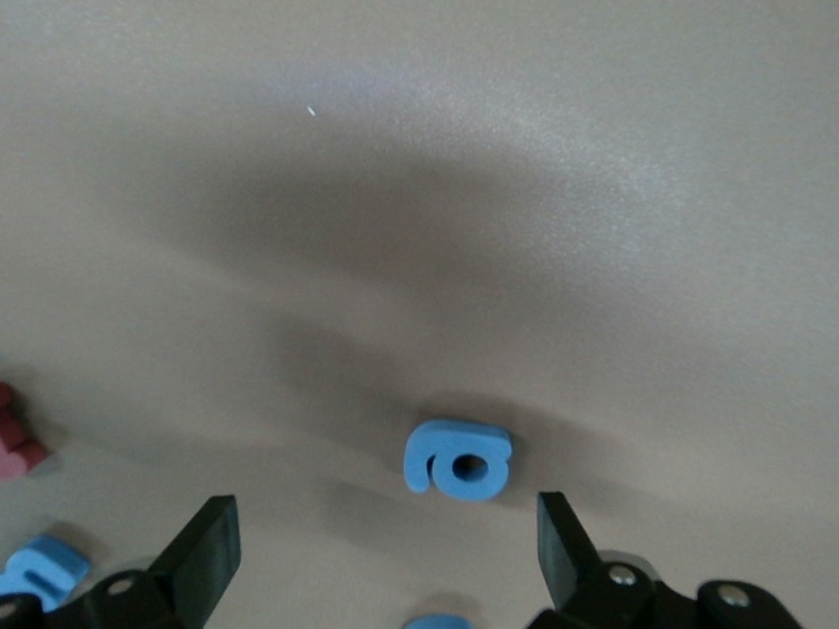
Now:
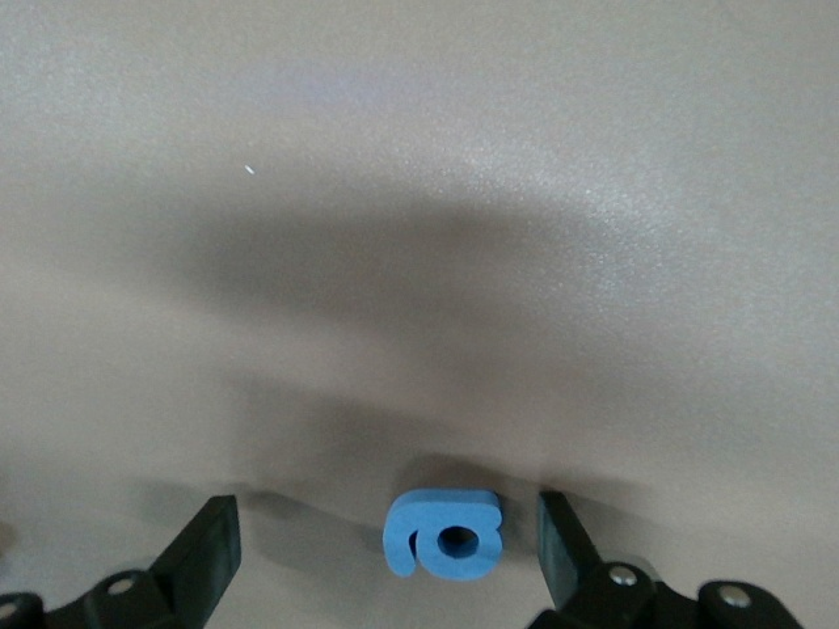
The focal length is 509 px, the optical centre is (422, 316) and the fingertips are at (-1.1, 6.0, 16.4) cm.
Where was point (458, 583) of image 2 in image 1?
[466, 503]
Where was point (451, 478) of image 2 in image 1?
[467, 412]
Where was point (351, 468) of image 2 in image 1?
[370, 399]
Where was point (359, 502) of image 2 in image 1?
[381, 427]
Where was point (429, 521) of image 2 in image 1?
[447, 448]
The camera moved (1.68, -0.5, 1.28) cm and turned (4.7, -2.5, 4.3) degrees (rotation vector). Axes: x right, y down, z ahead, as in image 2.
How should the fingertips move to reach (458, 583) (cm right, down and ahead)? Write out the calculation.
Same point in image 1: (466, 503)
Lens distortion: small
With the camera's turn undone = (466, 503) rotated by (-4.7, 2.5, -4.3) degrees = (506, 548)
Disparity in x = 506 - 458 = 48 px
Pixels from centre = 506 - 422 = 84 px
Depth = (focal length · move right - pixels from centre · move ahead) / disparity = (509 · 1.68 - 84 · 1.28) / 48 = (855.12 - 107.52) / 48 = 747.6 / 48 = 15.6 cm
Right of the camera = (x - centre x) · depth / focal length = (458 - 422) · 15.6 / 509 = 1.1 cm
Down from the camera = (y - centre y) · depth / focal length = (583 - 316) · 15.6 / 509 = 8.2 cm
Offset = (right, down, depth) - fingertips = (1.1, 8.2, 15.6) - (-1.1, 6.0, 16.4) = (2.2, 2.2, -0.8) cm
Would the fingertips close on that exact spot? no
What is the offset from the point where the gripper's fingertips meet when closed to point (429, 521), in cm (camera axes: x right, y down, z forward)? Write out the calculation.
Same point in image 1: (447, 448)
Lens distortion: small
With the camera's turn undone = (447, 448) rotated by (-4.7, 2.5, -4.3) degrees = (482, 491)
Disparity in x = 482 - 429 = 53 px
Pixels from centre = 482 - 422 = 60 px
Depth = (focal length · move right - pixels from centre · move ahead) / disparity = (509 · 1.68 - 60 · 1.28) / 53 = (855.12 - 76.8) / 53 = 778.32 / 53 = 14.7 cm
Right of the camera = (x - centre x) · depth / focal length = (429 - 422) · 14.7 / 509 = 0.2 cm
Down from the camera = (y - centre y) · depth / focal length = (521 - 316) · 14.7 / 509 = 5.9 cm
Offset = (right, down, depth) - fingertips = (0.2, 5.9, 14.7) - (-1.1, 6.0, 16.4) = (1.3, -0.1, -1.7) cm
Would the fingertips close on that exact spot? yes
